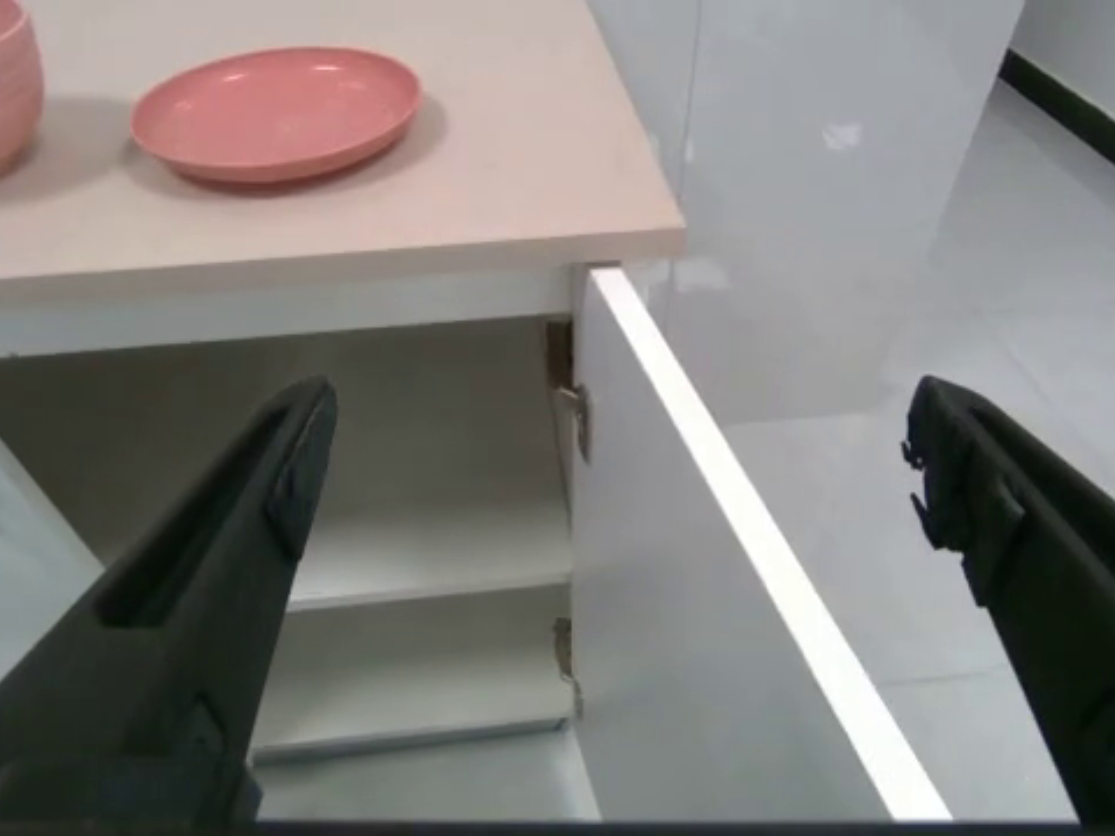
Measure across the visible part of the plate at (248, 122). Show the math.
Real span ≈ 15.9 cm
Edges: (133, 134), (418, 106)
Span in the image = √((418 - 133)² + (134 - 106)²) = 286 px
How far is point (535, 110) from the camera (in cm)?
46.5
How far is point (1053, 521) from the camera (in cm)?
8.9
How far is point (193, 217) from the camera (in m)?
0.386
